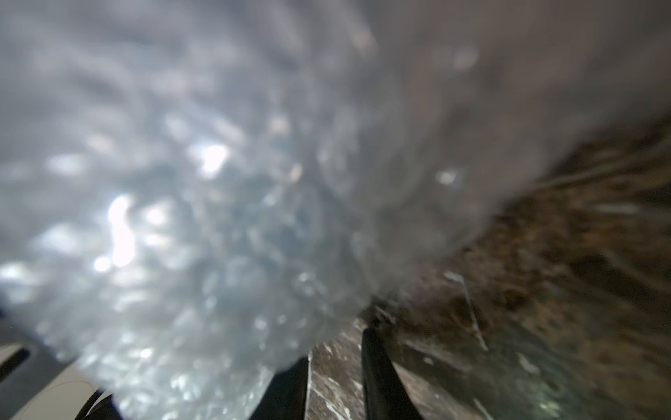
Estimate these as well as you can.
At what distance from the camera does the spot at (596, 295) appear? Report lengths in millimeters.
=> 47 millimeters
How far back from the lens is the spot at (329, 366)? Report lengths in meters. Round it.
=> 0.13 meters
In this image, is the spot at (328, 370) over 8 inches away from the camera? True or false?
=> False
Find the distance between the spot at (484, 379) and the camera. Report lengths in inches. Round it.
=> 3 inches
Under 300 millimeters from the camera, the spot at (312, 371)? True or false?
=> True
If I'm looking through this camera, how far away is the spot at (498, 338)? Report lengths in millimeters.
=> 63 millimeters
